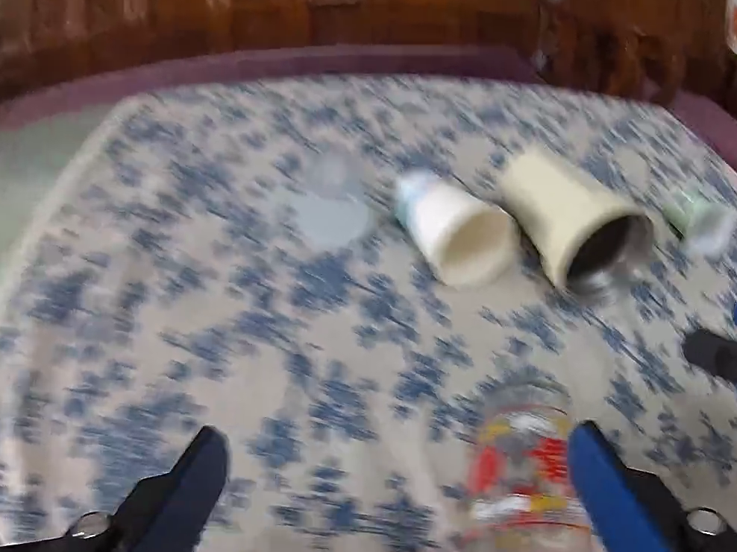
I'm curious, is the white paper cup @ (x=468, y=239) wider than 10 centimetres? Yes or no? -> no
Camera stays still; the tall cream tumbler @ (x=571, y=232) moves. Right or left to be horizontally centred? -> left
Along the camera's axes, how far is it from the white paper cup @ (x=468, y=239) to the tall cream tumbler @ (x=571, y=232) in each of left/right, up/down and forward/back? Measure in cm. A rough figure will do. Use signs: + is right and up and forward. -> +7, +0, -3
